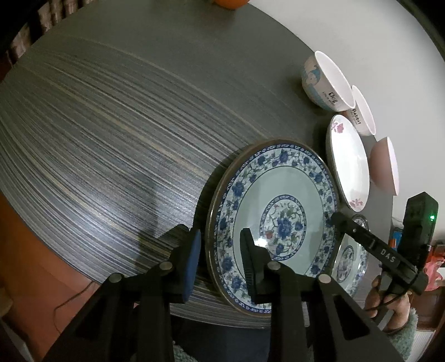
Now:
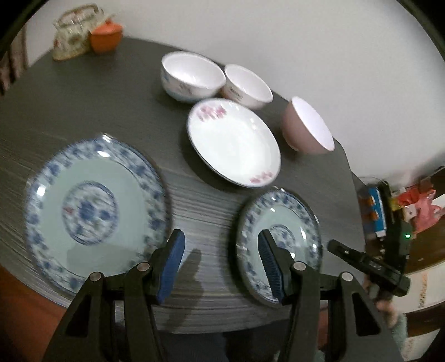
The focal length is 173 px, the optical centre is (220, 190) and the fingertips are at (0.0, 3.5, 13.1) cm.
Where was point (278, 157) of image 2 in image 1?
[368, 189]
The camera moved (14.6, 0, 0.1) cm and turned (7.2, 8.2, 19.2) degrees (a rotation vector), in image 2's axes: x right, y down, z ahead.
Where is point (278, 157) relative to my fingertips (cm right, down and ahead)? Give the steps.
Match in image 1: (368, 189)
Lens distortion: too large to triangulate
Depth by eye ≈ 30.1 cm
Right of the camera ≈ 10.6 cm
Down from the camera ≈ -6.1 cm
From the fingertips = (right, down, depth) − fingertips = (10.6, -6.1, 30.1) − (0.0, 3.5, 13.1) = (10.6, -9.6, 17.0) cm
Is that point where the fingertips would close? no
